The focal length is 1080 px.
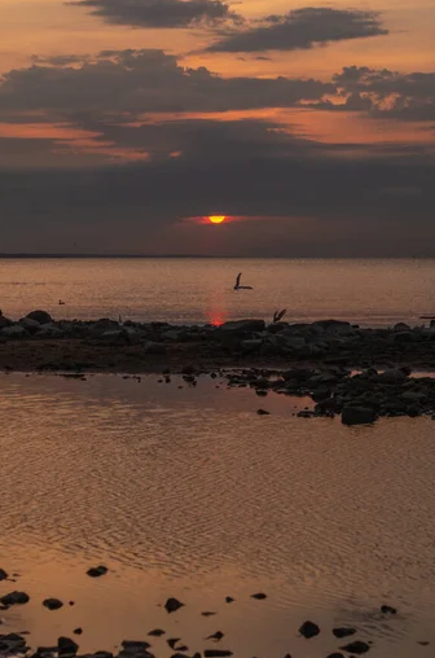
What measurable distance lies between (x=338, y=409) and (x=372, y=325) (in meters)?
46.7

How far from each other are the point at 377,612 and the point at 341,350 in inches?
1396

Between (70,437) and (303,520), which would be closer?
(303,520)

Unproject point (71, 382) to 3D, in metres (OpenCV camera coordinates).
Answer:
(-5.16, 1.90, 38.38)

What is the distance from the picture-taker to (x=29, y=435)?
2616cm

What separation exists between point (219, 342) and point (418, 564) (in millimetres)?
36139

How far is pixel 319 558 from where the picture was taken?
50.2ft

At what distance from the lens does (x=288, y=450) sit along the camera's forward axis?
24.5 m

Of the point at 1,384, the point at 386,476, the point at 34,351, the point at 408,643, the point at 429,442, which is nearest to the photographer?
the point at 408,643

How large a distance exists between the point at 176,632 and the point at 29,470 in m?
9.90

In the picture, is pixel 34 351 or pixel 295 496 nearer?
pixel 295 496

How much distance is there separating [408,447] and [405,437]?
1594 millimetres

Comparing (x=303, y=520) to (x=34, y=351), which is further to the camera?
(x=34, y=351)

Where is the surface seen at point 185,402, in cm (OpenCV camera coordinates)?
(-97, 223, 3302)

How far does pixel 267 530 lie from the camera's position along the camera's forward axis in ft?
55.5

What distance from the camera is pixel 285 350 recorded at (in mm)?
46657

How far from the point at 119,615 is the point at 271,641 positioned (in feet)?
6.37

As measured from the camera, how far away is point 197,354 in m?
47.1

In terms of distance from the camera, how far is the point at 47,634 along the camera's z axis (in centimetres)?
1207

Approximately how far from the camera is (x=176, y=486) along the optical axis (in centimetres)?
2028

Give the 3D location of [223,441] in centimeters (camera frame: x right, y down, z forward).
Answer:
(14, 266, 2573)

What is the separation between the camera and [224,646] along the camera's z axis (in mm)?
11756

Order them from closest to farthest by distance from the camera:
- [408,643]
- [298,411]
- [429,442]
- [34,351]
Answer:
1. [408,643]
2. [429,442]
3. [298,411]
4. [34,351]
